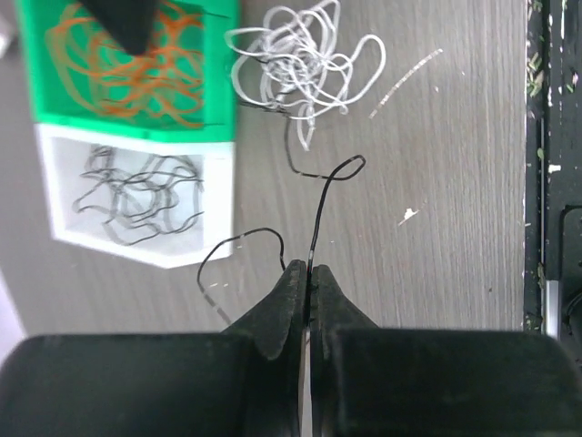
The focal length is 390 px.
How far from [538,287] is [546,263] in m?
0.026

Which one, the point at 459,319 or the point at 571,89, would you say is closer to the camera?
the point at 571,89

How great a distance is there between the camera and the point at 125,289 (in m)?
0.531

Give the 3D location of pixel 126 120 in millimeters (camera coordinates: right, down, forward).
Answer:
(-150, -89, 368)

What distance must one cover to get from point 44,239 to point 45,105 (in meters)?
0.249

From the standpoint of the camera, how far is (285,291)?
0.359ft

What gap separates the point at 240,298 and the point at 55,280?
0.294 metres

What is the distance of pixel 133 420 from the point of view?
31 millimetres

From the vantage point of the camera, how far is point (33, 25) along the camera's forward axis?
350 mm

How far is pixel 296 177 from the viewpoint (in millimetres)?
395

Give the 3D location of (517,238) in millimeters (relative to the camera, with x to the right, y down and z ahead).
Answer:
(204, 18, 340)

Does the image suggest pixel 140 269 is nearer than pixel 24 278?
Yes

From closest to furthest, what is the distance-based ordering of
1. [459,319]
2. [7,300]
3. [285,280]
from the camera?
1. [285,280]
2. [459,319]
3. [7,300]

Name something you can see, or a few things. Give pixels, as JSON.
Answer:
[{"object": "thin black cable", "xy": [320, 208]}]

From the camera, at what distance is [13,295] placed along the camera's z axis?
2.023ft

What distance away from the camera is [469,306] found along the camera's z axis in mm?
376

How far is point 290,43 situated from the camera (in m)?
0.354

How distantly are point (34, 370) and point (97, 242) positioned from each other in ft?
1.363
